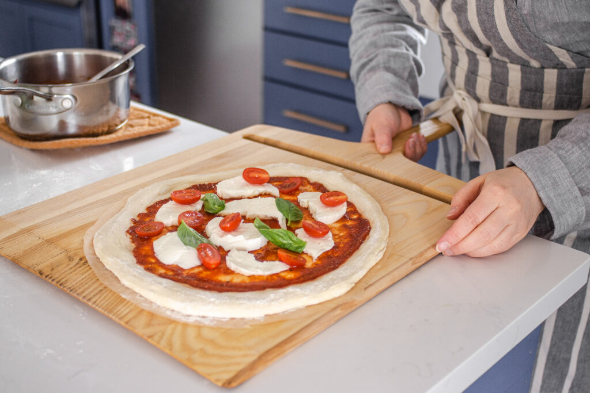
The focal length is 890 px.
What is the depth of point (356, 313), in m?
0.823
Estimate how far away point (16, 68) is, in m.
1.125
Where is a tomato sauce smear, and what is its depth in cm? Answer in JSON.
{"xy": [242, 283], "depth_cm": 85.0}
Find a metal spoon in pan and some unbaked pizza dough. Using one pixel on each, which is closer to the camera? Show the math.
Metal spoon in pan: at (118, 63), depth ≈ 113.3 cm
Unbaked pizza dough: at (242, 300), depth ≈ 81.2 cm
Depths: 81.2 < 113.3
Answer: unbaked pizza dough
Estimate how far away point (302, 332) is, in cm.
79.1
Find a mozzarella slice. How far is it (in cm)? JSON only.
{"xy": [255, 209], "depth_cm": 97.4}
